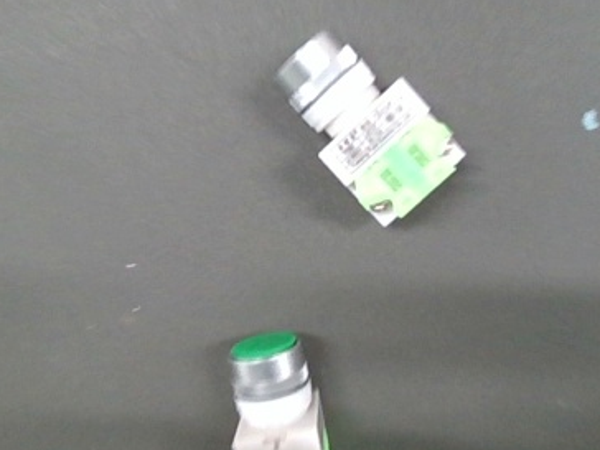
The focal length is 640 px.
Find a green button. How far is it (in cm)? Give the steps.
Position in the image: (271, 343)
Endpoints: (231, 356), (295, 335)
Apparent size = sqrt((295 - 231)**2 + (356 - 335)**2) = 67 px
Real size ~ 2.5 cm
Distance from the camera = focal length * real size / apparent size = 640 * 2.5 / 67 = 23.9 cm
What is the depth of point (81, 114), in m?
0.233
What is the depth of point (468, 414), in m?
0.255
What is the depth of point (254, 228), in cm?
24.1
